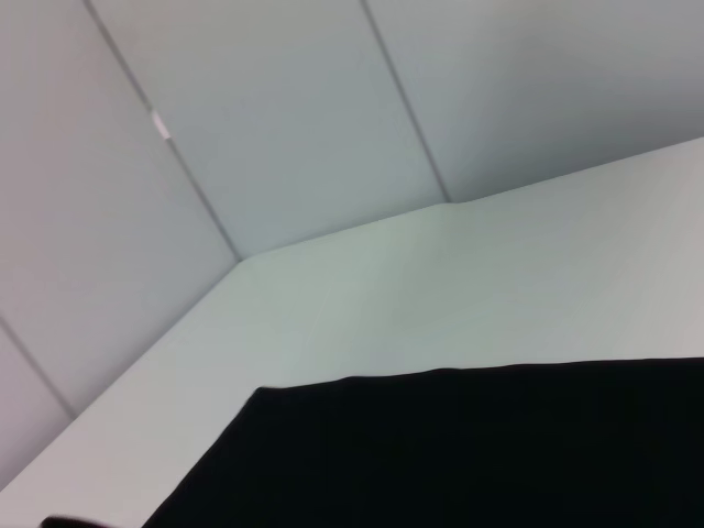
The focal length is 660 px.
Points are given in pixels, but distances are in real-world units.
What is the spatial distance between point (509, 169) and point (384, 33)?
0.240 meters

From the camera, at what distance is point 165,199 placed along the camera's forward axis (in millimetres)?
1063

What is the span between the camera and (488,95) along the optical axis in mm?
844

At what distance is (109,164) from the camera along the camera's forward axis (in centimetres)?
99.1

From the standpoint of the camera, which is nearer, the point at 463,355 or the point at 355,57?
the point at 463,355

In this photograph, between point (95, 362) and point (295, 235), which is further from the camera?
point (295, 235)

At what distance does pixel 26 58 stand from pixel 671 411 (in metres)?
0.887

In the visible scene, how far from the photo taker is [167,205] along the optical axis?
3.497ft

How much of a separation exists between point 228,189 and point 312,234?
15.9 centimetres

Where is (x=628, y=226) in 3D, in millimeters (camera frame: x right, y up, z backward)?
(266, 39, -660)

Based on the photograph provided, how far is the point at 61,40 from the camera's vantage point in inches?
37.46

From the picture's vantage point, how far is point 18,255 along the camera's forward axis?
87.0 centimetres

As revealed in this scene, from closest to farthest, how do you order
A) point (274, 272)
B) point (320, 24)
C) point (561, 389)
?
1. point (561, 389)
2. point (320, 24)
3. point (274, 272)

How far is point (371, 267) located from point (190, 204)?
39.1cm

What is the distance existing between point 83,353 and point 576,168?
0.705m

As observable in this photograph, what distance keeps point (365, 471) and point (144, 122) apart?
0.748 m

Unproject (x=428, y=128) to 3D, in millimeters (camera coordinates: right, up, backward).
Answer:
(95, 186, -900)

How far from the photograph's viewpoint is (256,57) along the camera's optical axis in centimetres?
94.2

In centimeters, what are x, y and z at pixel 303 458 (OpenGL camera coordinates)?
(-4.6, -15.9, -55.2)

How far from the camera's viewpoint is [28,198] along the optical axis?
88.9 cm

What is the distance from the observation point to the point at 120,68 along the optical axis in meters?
1.028

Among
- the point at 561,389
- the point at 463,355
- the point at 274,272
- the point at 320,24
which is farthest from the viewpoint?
the point at 274,272

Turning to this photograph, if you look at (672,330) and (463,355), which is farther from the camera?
(463,355)
